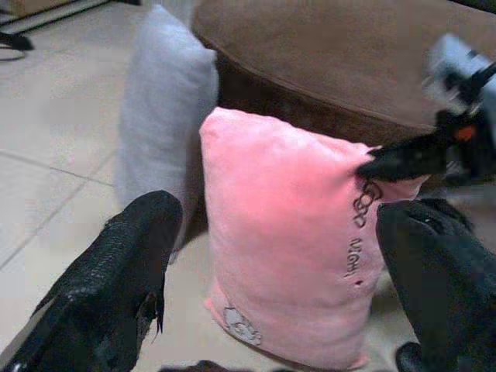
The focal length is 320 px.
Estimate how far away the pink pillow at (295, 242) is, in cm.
44.1
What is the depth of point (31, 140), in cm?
86.7
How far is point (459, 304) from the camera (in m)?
0.065
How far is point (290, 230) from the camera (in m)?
0.390
